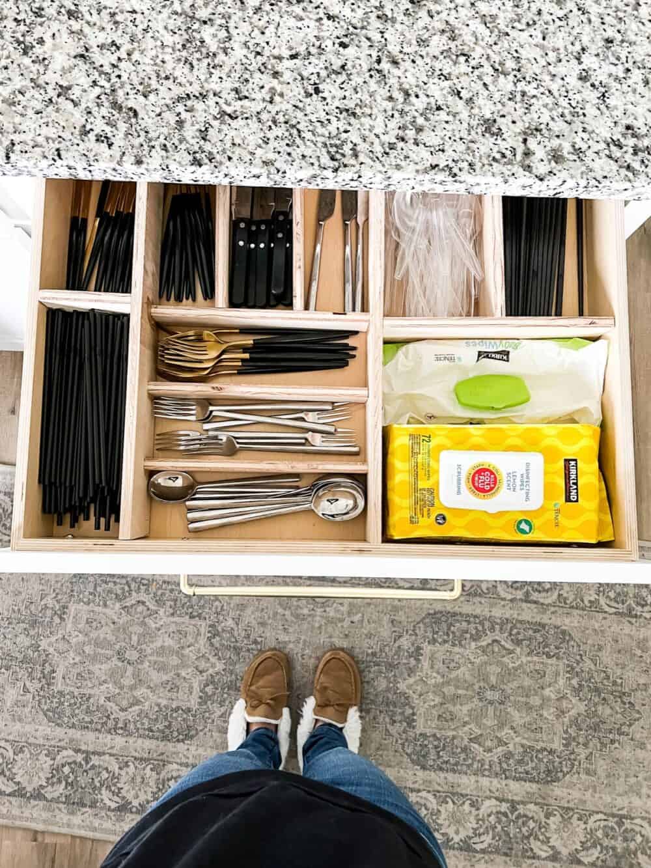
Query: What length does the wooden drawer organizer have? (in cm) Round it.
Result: 60 centimetres
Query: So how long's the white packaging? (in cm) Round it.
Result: 23 centimetres
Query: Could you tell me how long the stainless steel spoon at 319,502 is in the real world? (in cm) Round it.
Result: 18 centimetres
